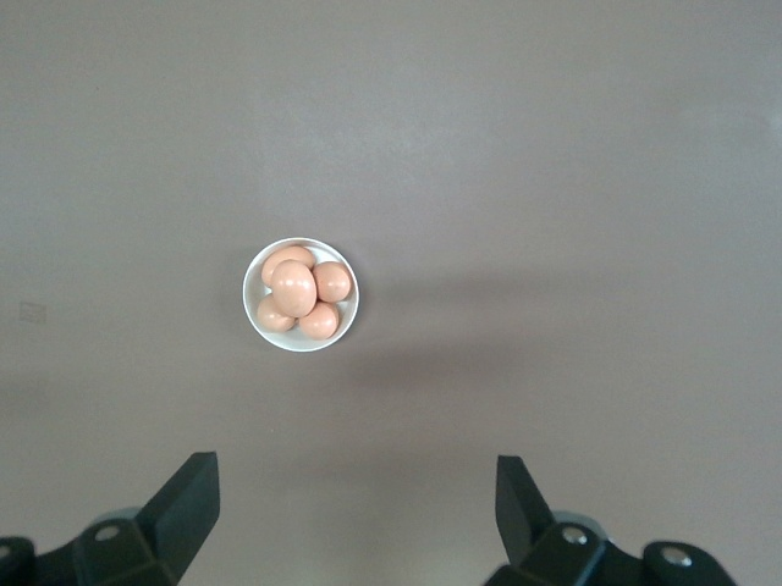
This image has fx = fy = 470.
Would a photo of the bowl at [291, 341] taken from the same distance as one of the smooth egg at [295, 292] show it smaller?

No

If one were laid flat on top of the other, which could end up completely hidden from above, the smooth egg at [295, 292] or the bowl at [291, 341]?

The smooth egg

